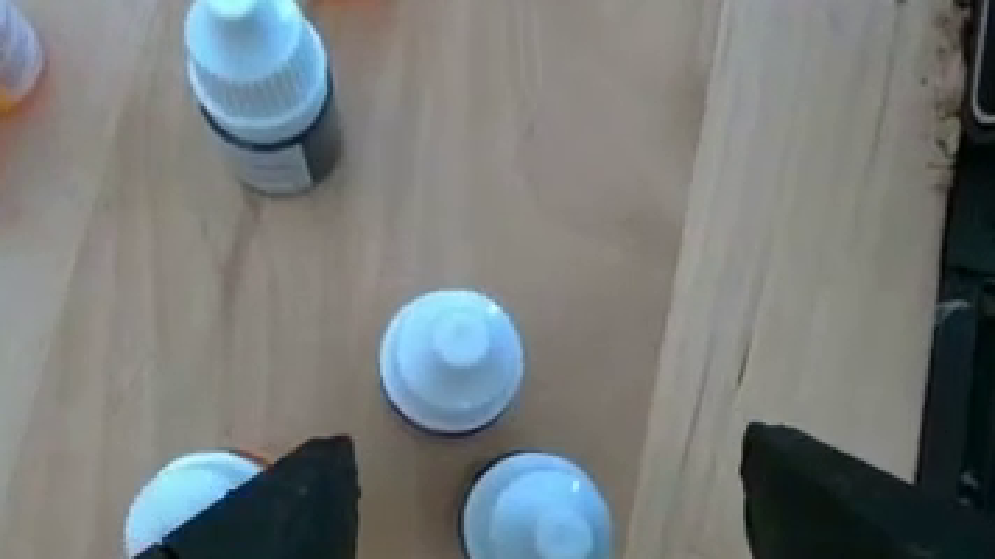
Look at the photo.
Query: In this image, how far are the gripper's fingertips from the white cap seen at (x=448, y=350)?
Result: 20 mm.
